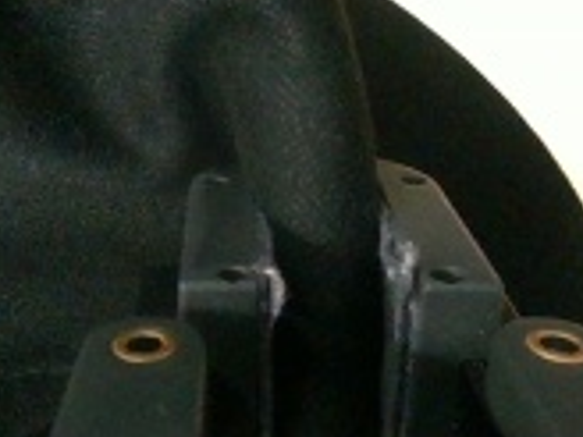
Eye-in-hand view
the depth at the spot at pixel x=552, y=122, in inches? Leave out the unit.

14.5

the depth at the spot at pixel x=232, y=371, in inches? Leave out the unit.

3.3

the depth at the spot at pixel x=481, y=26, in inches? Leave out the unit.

15.2

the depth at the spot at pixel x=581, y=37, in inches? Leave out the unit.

14.7

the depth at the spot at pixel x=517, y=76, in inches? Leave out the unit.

14.8

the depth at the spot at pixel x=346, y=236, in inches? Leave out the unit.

3.8

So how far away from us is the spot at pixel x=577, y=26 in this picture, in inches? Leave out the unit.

14.7

